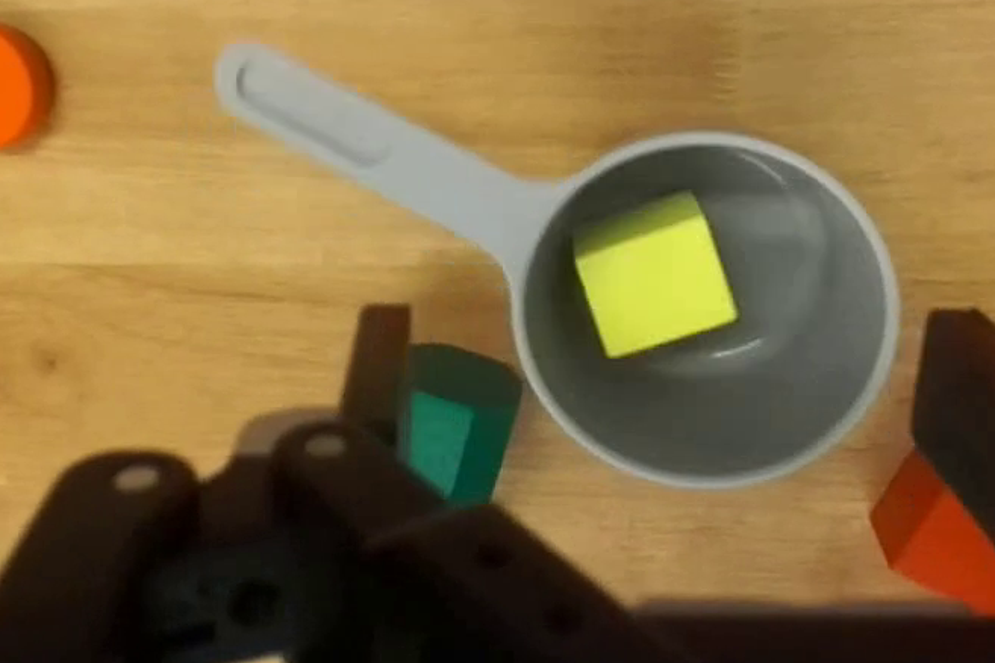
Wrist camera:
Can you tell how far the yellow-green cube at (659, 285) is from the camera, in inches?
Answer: 11.0 inches.
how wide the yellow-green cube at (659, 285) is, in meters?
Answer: 0.035 meters.
